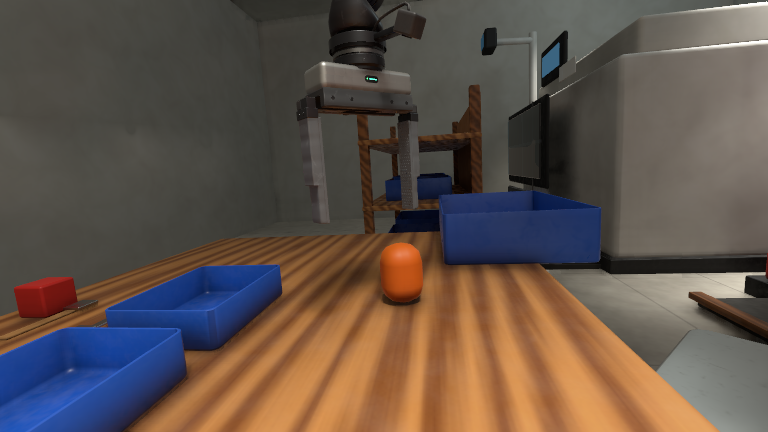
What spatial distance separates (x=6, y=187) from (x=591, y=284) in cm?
431.2

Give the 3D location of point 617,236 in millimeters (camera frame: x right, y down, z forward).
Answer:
(1823, 160, 2691)

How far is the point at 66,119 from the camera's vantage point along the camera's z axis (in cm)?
293.6

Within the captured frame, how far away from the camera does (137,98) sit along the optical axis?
3.657m

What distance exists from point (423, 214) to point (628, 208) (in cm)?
158.3

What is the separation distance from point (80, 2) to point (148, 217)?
2044 millimetres

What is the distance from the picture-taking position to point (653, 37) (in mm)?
2587

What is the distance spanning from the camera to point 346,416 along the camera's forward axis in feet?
0.897

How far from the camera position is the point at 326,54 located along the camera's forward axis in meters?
6.203

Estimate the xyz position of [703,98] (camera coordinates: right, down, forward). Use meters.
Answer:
(2.290, -0.842, 2.471)

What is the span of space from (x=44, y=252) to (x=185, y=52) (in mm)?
2917

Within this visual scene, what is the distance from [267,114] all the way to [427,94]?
118.45 inches

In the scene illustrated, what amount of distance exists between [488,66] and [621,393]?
639.4cm

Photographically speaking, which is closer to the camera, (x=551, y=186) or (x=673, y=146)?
(x=673, y=146)

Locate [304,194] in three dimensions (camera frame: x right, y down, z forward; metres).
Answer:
(-1.532, -0.414, 6.644)

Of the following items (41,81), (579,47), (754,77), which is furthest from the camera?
(579,47)

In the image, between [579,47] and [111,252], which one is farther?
[579,47]

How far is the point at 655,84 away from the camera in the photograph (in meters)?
2.499

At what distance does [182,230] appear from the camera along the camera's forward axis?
4.231m

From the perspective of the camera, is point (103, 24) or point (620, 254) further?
point (103, 24)

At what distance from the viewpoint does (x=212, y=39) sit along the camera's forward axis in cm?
497.5

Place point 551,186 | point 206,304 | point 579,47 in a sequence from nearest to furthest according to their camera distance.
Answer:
1. point 206,304
2. point 551,186
3. point 579,47

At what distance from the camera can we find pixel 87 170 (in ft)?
10.160
